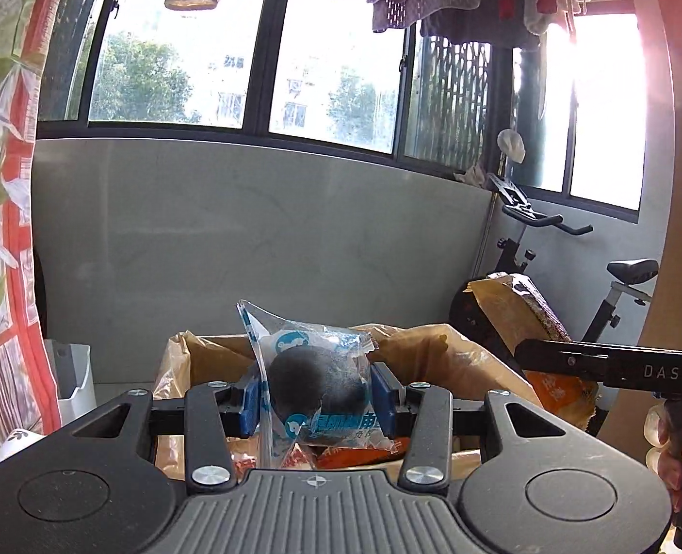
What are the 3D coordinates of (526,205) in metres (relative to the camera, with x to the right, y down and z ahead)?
(0.909, -0.346, 1.585)

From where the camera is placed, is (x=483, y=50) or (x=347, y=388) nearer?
(x=347, y=388)

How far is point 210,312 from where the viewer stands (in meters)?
1.404

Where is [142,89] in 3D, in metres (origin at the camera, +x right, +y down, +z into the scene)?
(-0.775, -0.756, 1.148)

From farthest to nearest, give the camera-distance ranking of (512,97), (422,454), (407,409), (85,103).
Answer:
1. (512,97)
2. (85,103)
3. (407,409)
4. (422,454)

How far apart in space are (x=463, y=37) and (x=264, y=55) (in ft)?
2.809

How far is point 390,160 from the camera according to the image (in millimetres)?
1738

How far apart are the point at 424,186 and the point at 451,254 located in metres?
0.434

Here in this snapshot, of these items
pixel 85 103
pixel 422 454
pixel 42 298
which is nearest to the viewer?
pixel 422 454

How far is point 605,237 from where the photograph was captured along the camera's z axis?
136.3 centimetres

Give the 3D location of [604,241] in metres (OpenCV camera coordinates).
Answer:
(1.238, -0.168, 1.368)

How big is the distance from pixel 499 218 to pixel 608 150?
0.774 m

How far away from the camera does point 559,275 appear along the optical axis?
160.9 cm

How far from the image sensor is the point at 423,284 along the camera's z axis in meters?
1.904

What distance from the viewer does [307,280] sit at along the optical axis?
1578 mm

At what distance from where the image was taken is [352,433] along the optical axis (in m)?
0.134

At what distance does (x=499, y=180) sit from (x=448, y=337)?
151.3 centimetres

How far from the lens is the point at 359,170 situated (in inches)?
60.90

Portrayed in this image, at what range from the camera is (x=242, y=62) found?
4.304 feet

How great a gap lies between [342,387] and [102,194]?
131.3 centimetres

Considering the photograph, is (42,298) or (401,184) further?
(401,184)

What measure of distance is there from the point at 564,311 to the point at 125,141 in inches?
81.26

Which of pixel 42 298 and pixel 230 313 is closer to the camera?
pixel 42 298
